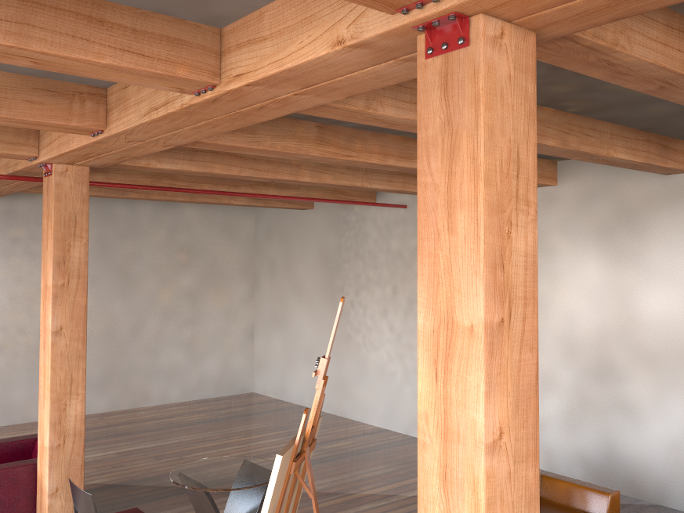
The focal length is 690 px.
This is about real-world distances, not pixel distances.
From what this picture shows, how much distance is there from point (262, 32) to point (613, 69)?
1.53 meters

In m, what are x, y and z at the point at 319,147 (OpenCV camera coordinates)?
(-0.18, -0.86, 5.46)

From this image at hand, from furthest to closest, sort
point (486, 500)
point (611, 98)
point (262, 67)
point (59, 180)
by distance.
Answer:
point (59, 180), point (611, 98), point (262, 67), point (486, 500)

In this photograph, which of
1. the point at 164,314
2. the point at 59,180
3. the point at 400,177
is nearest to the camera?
the point at 59,180

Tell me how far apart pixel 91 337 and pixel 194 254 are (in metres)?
2.11

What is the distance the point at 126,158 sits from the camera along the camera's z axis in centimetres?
534

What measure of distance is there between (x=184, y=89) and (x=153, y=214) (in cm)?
805

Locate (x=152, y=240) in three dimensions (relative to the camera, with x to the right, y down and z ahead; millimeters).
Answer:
(-3027, -252, 11068)

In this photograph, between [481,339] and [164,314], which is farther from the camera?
[164,314]

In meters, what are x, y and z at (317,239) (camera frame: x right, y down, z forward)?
(-0.38, -0.27, 10.84)

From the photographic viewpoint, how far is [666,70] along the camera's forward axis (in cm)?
300

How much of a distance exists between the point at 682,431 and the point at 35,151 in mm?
6192

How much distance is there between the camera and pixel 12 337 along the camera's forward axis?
9.76 meters

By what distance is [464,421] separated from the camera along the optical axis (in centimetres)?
223

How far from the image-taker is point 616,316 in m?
6.99

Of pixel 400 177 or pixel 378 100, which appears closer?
pixel 378 100

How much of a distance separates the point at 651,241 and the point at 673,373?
126 cm

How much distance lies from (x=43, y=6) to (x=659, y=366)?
20.0 ft

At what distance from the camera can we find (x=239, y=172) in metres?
6.69

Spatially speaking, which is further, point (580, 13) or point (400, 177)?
point (400, 177)

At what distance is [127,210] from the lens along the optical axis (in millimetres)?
10805

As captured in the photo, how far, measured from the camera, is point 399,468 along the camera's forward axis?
7769mm

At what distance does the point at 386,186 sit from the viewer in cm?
791
